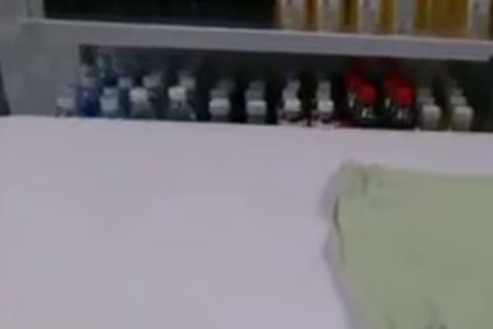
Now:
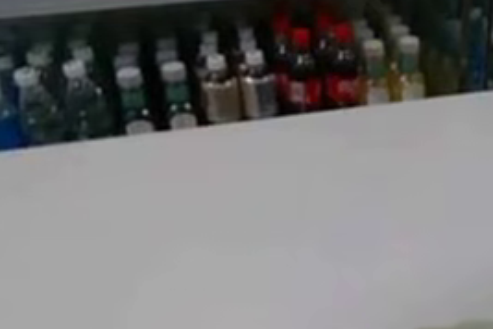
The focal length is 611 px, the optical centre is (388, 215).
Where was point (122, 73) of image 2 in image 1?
[215, 102]
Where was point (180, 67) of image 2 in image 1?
[262, 104]
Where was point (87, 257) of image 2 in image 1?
[127, 178]
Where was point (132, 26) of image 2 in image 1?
[232, 69]
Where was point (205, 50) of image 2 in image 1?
[286, 94]
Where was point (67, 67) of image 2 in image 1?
[172, 91]
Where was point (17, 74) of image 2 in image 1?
[133, 92]
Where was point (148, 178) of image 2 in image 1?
[184, 143]
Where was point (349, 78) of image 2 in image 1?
hidden
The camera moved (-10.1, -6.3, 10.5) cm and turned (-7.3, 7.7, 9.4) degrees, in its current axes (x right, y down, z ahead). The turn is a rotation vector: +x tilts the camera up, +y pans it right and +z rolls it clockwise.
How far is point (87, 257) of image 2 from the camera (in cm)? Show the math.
Match in image 1: (127, 178)
Lens distortion: small
With the camera's turn undone = (127, 178) rotated by (7.3, -7.7, -9.4) degrees = (10, 148)
Disparity in y = 148 - 257 = -109 px
Pixels from centre = 148 - 215 = -67 px
Depth = (focal length * move down - pixels from centre * move ahead) / disparity = (611 * (-6.3) - (-67) * 10.5) / (-109) = (-3849.3 - (-703.5)) / (-109) = -3145.8 / (-109) = 28.9 cm
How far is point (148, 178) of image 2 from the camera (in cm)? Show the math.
Match in image 1: (184, 143)
Lens distortion: small
With the camera's turn undone = (184, 143) rotated by (7.3, -7.7, -9.4) degrees = (66, 101)
Disparity in x = 66 - 148 = -82 px
Pixels from centre = 66 - 388 = -322 px
Depth = (focal length * move right - pixels from centre * move ahead) / disparity = (611 * (-10.1) - (-322) * 10.5) / (-82) = (-6171.1 - (-3381)) / (-82) = -2790.1 / (-82) = 34.0 cm
